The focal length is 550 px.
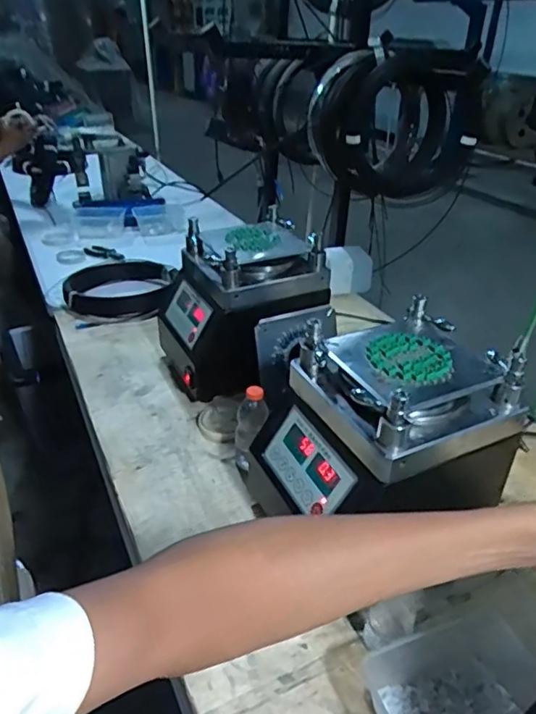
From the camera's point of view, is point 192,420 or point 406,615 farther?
point 192,420

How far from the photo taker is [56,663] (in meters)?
0.245

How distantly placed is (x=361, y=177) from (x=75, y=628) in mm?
1371

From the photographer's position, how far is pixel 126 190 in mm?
2244

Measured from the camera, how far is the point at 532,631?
67.0 centimetres

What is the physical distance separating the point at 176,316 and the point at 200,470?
0.341 metres

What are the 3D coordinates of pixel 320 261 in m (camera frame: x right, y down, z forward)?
(0.096, -0.175, 1.004)

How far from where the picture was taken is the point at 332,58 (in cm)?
132.2

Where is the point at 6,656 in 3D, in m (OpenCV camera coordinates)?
(-0.112, 0.129, 0.235)

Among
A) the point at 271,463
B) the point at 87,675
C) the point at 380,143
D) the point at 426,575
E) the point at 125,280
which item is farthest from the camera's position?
the point at 125,280

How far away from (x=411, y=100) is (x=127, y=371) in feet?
2.981

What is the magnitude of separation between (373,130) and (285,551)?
118.5 centimetres

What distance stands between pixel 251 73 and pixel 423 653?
1.458 metres

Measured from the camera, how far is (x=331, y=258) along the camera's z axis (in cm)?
138.0

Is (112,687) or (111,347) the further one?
(111,347)

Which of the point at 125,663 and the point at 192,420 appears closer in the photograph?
the point at 125,663

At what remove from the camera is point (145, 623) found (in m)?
0.308

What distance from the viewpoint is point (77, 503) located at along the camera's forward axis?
203.7 centimetres

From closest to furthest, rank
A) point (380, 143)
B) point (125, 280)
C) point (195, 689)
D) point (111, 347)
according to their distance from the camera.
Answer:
1. point (195, 689)
2. point (111, 347)
3. point (380, 143)
4. point (125, 280)

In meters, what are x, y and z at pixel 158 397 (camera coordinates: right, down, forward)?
(-0.215, 0.080, 1.070)

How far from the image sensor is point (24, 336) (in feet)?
5.757

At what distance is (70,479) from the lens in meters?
2.049

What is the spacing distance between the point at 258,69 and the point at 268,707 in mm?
1492
